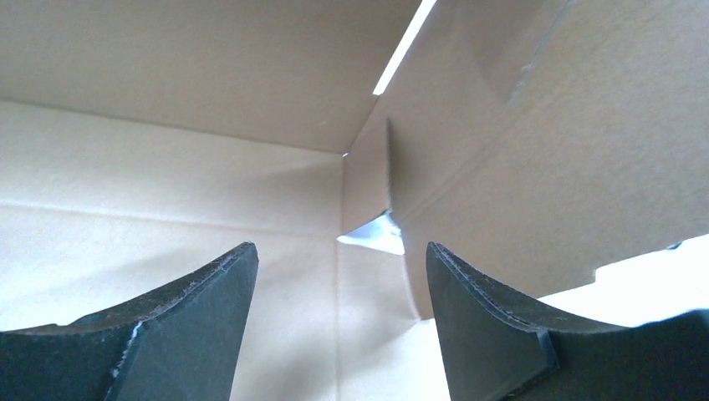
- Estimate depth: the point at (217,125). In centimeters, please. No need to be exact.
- Roughly 22cm.
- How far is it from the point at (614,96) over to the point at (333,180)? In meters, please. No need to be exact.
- Roughly 0.17m.
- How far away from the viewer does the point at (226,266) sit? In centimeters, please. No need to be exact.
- Roughly 11cm.
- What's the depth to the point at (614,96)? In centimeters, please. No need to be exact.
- Roughly 11cm.
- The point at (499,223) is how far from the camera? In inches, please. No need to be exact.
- Roughly 6in.
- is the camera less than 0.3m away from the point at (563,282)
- Yep.
